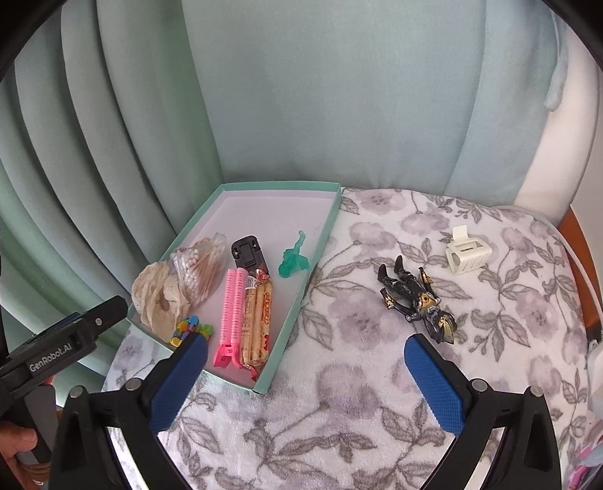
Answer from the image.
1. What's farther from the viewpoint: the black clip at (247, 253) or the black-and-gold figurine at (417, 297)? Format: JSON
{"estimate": "black clip"}
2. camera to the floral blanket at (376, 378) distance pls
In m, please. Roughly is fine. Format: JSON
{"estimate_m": 0.18}
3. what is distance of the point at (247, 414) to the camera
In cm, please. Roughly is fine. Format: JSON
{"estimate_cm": 18}
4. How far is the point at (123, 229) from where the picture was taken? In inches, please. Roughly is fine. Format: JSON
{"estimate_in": 11}
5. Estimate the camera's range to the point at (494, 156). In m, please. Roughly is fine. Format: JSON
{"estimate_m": 0.23}
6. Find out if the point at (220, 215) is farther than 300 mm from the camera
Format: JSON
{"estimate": true}
